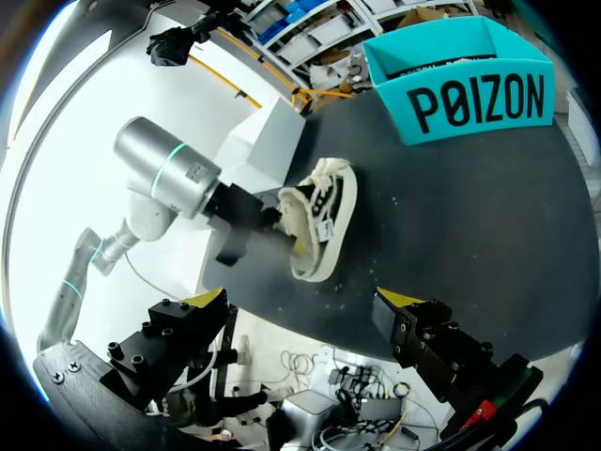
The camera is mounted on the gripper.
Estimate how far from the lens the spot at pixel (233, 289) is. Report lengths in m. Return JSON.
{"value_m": 0.560}
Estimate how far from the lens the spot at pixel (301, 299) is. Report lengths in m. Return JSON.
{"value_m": 0.381}
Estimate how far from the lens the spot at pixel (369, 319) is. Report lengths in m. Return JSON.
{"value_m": 0.276}
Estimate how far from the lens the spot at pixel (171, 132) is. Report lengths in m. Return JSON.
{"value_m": 1.321}
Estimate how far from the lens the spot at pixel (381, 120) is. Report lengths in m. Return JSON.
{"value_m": 0.417}
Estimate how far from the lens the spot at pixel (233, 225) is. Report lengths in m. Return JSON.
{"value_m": 0.269}
